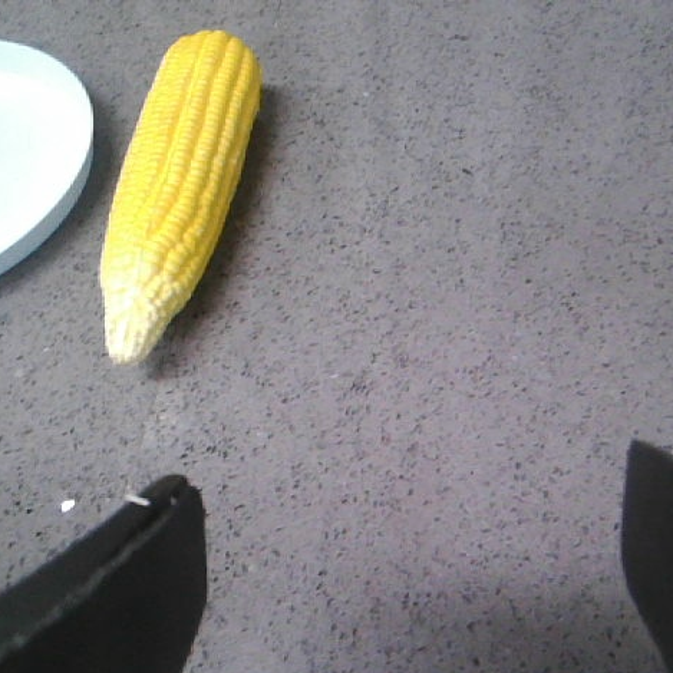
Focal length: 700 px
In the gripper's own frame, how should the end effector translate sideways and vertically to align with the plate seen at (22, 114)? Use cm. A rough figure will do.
21 cm left, then 4 cm up
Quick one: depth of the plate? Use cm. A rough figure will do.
39 cm
